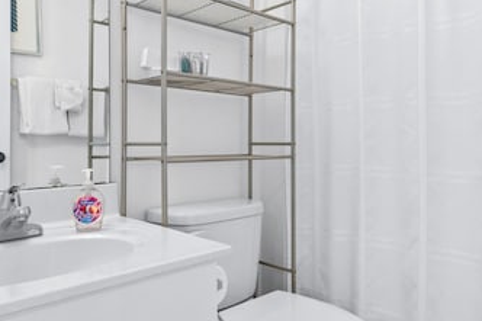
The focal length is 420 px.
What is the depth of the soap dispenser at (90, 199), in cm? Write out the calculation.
Edges: (88, 168), (88, 231)
Physical span ≈ 16.4 cm
Apparent span = 231 - 168 = 63 px
Depth = focal length * physical span / apparent span = 420 * 16.4 / 63 = 109.3 cm
